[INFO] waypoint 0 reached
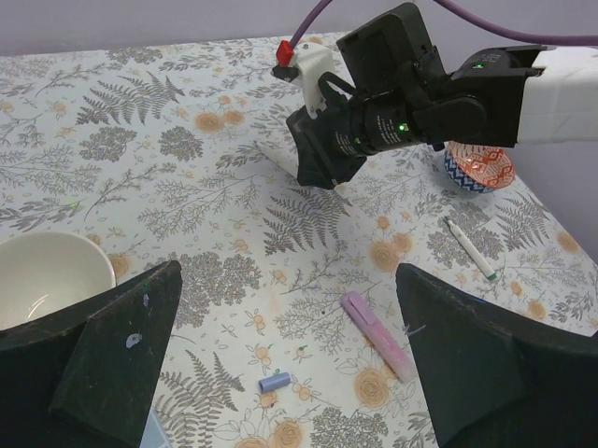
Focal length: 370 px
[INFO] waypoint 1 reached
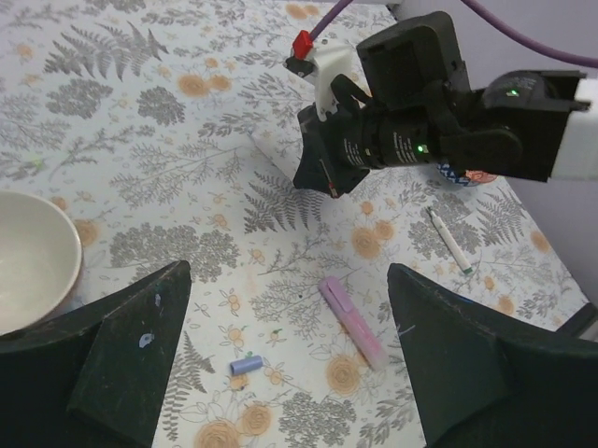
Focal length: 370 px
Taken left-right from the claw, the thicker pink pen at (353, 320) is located 71 mm to the right.
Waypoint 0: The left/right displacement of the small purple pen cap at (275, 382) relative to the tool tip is 16 mm to the left.
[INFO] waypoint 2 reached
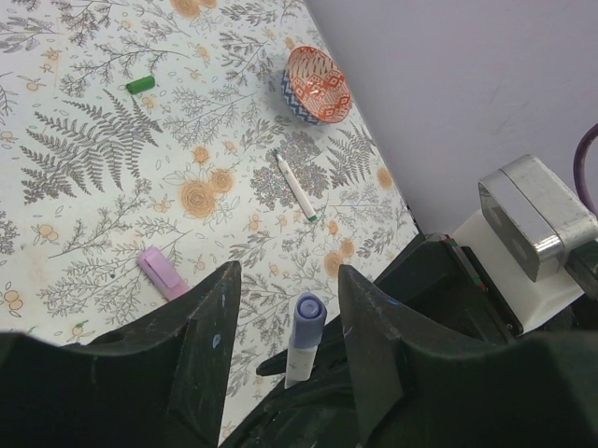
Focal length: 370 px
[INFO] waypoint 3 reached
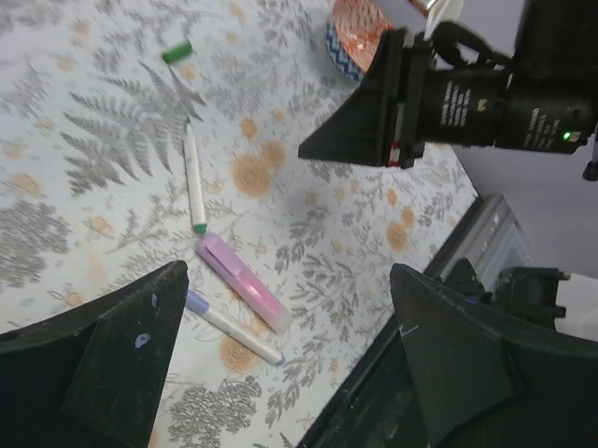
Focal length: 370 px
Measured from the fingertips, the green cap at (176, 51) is 302 mm away.
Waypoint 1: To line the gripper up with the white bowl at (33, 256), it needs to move 224 mm to the left.
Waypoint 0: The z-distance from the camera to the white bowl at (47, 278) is 327 mm.
